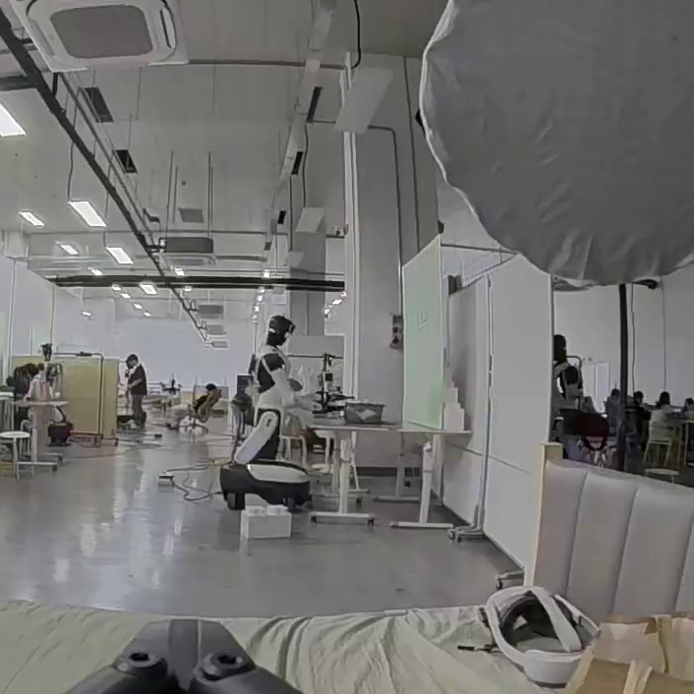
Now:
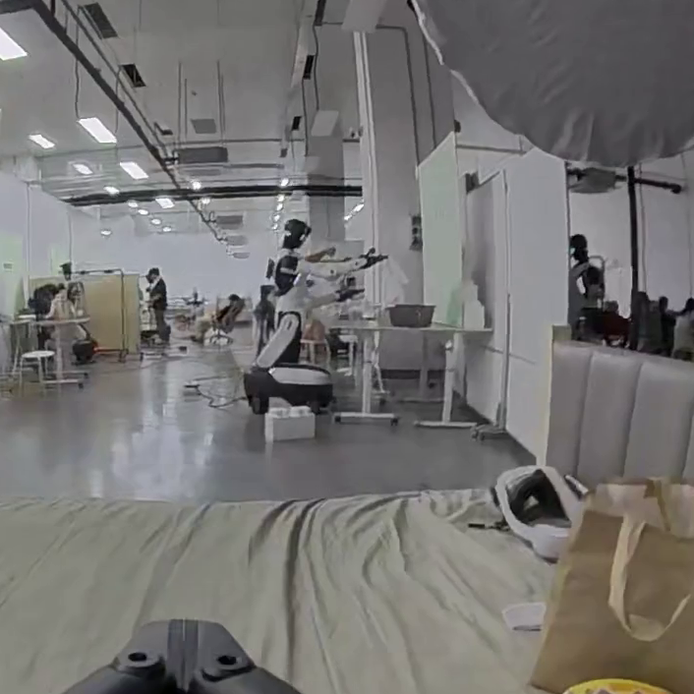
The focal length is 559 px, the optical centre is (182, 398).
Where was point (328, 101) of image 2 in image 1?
[315, 198]
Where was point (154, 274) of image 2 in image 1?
[133, 360]
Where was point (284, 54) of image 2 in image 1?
[274, 149]
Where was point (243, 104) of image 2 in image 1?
[230, 196]
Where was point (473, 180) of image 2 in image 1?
[456, 282]
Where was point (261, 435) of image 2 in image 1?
[236, 533]
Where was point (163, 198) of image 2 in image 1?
[147, 284]
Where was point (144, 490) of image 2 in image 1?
[113, 585]
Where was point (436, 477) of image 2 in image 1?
[414, 581]
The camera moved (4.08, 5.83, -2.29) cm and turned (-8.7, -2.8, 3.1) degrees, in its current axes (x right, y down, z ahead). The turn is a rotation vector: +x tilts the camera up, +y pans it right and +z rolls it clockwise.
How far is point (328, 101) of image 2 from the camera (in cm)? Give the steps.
In image 1: (315, 198)
Lens distortion: too large to triangulate
Estimated depth ≈ 679.2 cm
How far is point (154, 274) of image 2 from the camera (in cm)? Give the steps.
In image 1: (133, 360)
Lens distortion: small
With the camera's turn undone = (133, 360) rotated by (8.7, 2.8, -3.1) degrees = (155, 275)
Shift in x = 155 - 154 = 1 px, too small to triangulate
Estimated depth ≈ 747.3 cm
